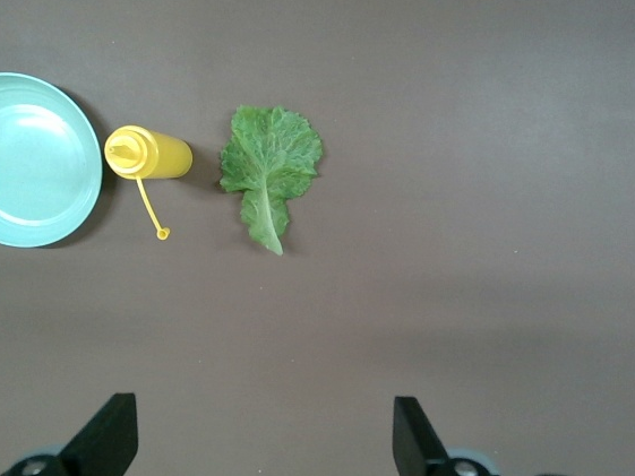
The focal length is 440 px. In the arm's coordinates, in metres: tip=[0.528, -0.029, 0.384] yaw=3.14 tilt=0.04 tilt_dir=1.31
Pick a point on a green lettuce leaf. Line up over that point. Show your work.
Green lettuce leaf: pixel (274, 149)
Spot straight below the gripper: (289, 248)
Offset right in the image ≈ -0.015 m
Offset up in the image ≈ 0.119 m
Image right, in the arm's axes = (cos(yaw), sin(yaw)) = (cos(3.14), sin(3.14)) = (-1.000, 0.002)
Image up, in the arm's axes = (-sin(yaw), cos(yaw)) = (-0.002, -1.000)
Move = offset right × image right + offset up × image up = -0.015 × (-1.000, 0.002) + 0.119 × (-0.002, -1.000) = (0.015, -0.119) m
Target = tip + move = (0.528, -0.029) + (0.015, -0.119) = (0.543, -0.148) m
Length of the move = √(0.015² + (-0.119)²) = 0.120 m
Lined up already (within 0.02 m)? 0.120 ≥ 0.02, so no
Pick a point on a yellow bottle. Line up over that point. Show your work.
Yellow bottle: pixel (140, 154)
Spot straight below the gripper: (289, 248)
Offset right in the image ≈ -0.124 m
Offset up in the image ≈ 0.108 m
Image right, in the arm's axes = (cos(yaw), sin(yaw)) = (cos(3.14), sin(3.14)) = (-1.000, 0.002)
Image up, in the arm's axes = (-sin(yaw), cos(yaw)) = (-0.002, -1.000)
Move = offset right × image right + offset up × image up = -0.124 × (-1.000, 0.002) + 0.108 × (-0.002, -1.000) = (0.124, -0.108) m
Target = tip + move = (0.528, -0.029) + (0.124, -0.108) = (0.652, -0.137) m
Length of the move = √(0.124² + (-0.108)²) = 0.164 m
Lined up already (within 0.02 m)? 0.164 ≥ 0.02, so no
